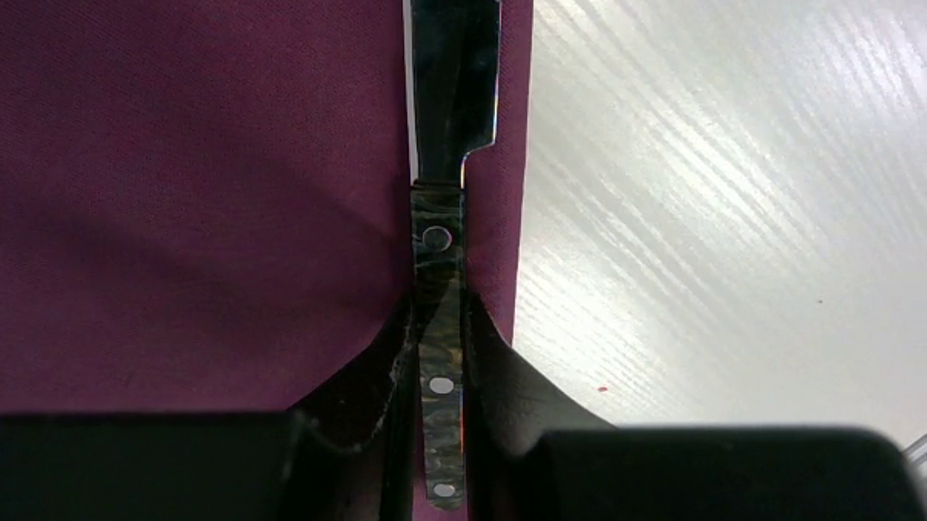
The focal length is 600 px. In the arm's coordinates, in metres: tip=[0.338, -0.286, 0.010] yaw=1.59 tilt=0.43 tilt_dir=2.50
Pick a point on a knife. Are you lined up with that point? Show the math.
Knife: pixel (440, 298)
Going straight down, the gripper lands at: (436, 299)
Gap right in the picture ~ -0.001 m
Gap up in the picture ~ 0.005 m
Picture right, in the arm's axes = (cos(yaw), sin(yaw)) = (cos(1.59), sin(1.59)) = (-0.019, 1.000)
Picture up, in the arm's axes = (-sin(yaw), cos(yaw)) = (-1.000, -0.019)
Move = gap right * picture right + gap up * picture up = -0.001 * (-0.019, 1.000) + 0.005 * (-1.000, -0.019) = (-0.005, -0.001) m
Target = tip + move = (0.338, -0.286) + (-0.005, -0.001) = (0.333, -0.287) m
Length of the move = sqrt((-0.005)**2 + (-0.001)**2) = 0.005 m
Lined up (within 0.02 m)? 0.005 < 0.02, so yes
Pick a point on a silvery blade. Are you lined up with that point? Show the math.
Silvery blade: pixel (451, 53)
Going straight down, the gripper lands at: (436, 299)
Gap right in the picture ~ 0.003 m
Gap up in the picture ~ 0.061 m
Picture right, in the arm's axes = (cos(yaw), sin(yaw)) = (cos(1.59), sin(1.59)) = (-0.019, 1.000)
Picture up, in the arm's axes = (-sin(yaw), cos(yaw)) = (-1.000, -0.019)
Move = gap right * picture right + gap up * picture up = 0.003 * (-0.019, 1.000) + 0.061 * (-1.000, -0.019) = (-0.061, 0.002) m
Target = tip + move = (0.338, -0.286) + (-0.061, 0.002) = (0.277, -0.284) m
Length of the move = sqrt((-0.061)**2 + 0.002**2) = 0.061 m
Lined up (within 0.02 m)? 0.061 >= 0.02, so no
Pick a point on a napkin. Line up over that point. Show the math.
Napkin: pixel (174, 129)
Going straight down, the gripper lands at: (436, 299)
Gap right in the picture ~ -0.051 m
Gap up in the picture ~ 0.050 m
Picture right, in the arm's axes = (cos(yaw), sin(yaw)) = (cos(1.59), sin(1.59)) = (-0.019, 1.000)
Picture up, in the arm's axes = (-sin(yaw), cos(yaw)) = (-1.000, -0.019)
Move = gap right * picture right + gap up * picture up = -0.051 * (-0.019, 1.000) + 0.050 * (-1.000, -0.019) = (-0.049, -0.052) m
Target = tip + move = (0.338, -0.286) + (-0.049, -0.052) = (0.289, -0.338) m
Length of the move = sqrt((-0.049)**2 + (-0.052)**2) = 0.071 m
Lined up before moving (within 0.02 m)? 0.071 >= 0.02, so no
